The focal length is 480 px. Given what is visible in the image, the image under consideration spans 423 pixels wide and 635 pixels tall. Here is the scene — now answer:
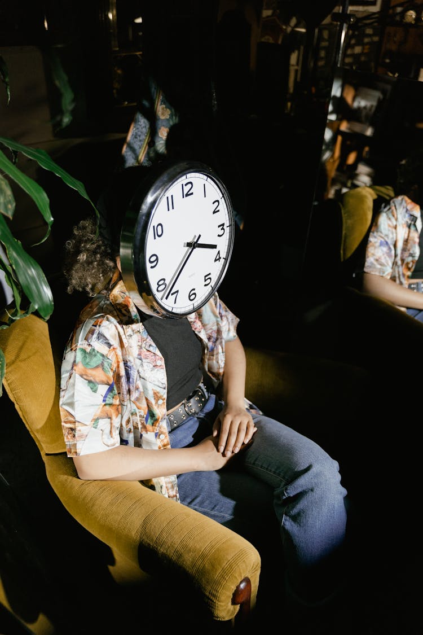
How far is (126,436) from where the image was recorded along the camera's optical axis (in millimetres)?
1203

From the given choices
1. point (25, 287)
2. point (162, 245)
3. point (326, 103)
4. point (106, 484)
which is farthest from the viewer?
point (326, 103)

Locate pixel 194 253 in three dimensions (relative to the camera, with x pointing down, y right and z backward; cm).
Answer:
(-14, -4, -103)

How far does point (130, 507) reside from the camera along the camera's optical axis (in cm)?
105

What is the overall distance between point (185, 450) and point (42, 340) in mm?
452

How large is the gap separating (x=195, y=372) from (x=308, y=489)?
0.44 metres

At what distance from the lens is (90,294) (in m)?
1.15

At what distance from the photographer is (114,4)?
1415 mm

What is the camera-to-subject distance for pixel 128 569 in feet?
3.98

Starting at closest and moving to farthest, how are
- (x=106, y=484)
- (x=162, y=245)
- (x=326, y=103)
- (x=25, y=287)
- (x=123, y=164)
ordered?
1. (x=25, y=287)
2. (x=162, y=245)
3. (x=106, y=484)
4. (x=123, y=164)
5. (x=326, y=103)

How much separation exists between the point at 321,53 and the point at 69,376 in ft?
4.99

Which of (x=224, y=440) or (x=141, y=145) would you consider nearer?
(x=224, y=440)

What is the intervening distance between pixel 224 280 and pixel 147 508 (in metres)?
1.61

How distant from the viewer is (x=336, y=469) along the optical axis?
4.11 feet

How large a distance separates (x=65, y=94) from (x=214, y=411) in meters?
1.05

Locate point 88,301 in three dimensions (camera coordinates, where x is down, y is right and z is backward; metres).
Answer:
(-0.05, -0.35, -1.34)

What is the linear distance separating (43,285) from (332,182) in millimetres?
1744

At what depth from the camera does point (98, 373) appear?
1051 mm

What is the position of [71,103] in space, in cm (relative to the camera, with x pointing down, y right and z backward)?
(-65, -42, -145)

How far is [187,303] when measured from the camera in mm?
1057

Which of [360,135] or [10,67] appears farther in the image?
[360,135]

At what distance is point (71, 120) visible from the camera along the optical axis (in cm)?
147

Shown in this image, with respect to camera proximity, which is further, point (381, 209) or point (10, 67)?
point (381, 209)
